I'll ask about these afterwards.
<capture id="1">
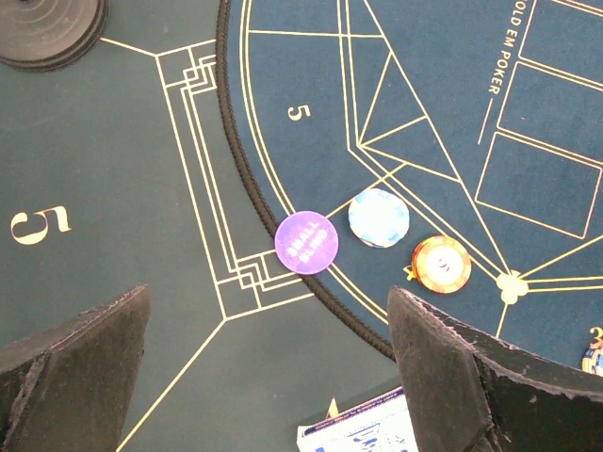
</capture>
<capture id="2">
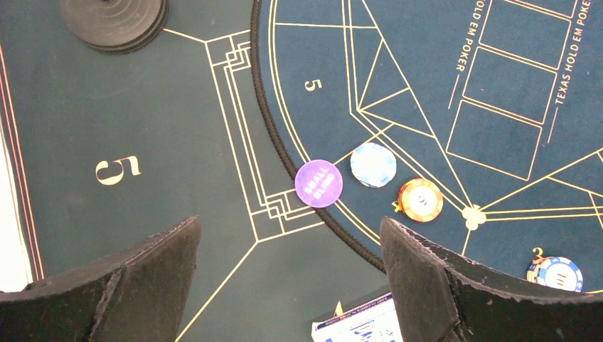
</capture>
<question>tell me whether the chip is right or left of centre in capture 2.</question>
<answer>right</answer>
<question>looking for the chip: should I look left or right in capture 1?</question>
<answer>right</answer>
